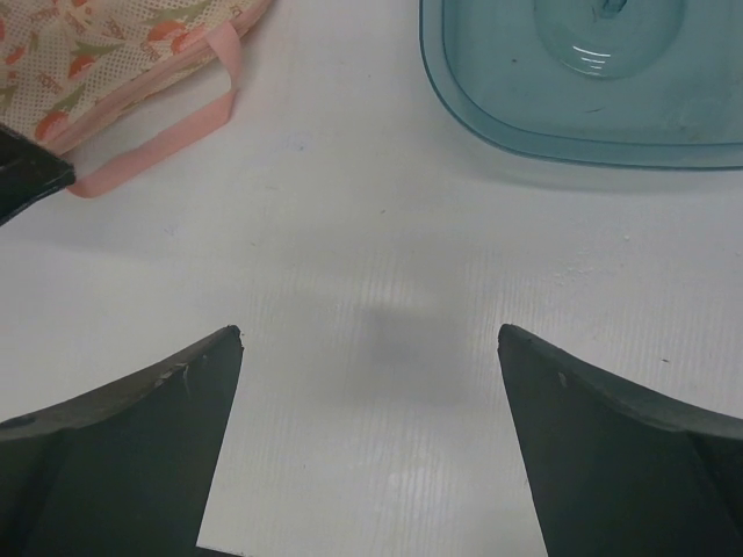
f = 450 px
The bag located at <84, 60> sits 323 mm from the camera.
In the photo, the bag located at <84, 60> is found to the left of the gripper.
